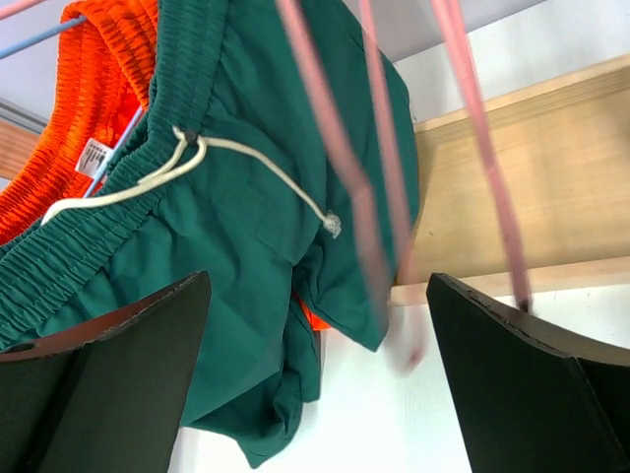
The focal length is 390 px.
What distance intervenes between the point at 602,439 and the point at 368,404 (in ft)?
1.607

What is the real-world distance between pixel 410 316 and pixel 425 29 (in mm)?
434

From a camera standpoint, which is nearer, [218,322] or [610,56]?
[218,322]

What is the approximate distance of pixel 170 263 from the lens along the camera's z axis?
0.270 m

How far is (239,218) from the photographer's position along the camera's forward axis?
0.301 m

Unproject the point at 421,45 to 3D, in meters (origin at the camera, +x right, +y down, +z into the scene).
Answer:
(0.164, -0.309, 0.617)

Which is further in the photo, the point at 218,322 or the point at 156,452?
the point at 218,322

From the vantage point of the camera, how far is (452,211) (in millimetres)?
532

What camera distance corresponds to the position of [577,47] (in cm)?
51.4

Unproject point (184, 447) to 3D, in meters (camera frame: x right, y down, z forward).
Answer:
(-0.232, 0.360, 0.649)

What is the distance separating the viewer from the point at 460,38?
592mm

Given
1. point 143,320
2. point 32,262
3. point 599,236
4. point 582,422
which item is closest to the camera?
point 582,422

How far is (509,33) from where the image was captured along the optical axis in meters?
0.572

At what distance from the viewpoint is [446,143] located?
21.84 inches

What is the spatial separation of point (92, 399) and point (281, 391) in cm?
42.9

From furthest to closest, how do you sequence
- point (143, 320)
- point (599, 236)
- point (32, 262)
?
point (599, 236) → point (32, 262) → point (143, 320)

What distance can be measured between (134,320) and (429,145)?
54.0cm

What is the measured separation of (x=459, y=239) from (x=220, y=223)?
0.344 metres

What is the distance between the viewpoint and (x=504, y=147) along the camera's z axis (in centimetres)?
51.9

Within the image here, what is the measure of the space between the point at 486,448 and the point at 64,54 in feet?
1.239

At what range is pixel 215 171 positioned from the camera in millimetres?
293

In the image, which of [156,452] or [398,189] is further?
[398,189]

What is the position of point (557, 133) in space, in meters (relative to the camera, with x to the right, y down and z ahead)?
(0.304, -0.133, 0.488)
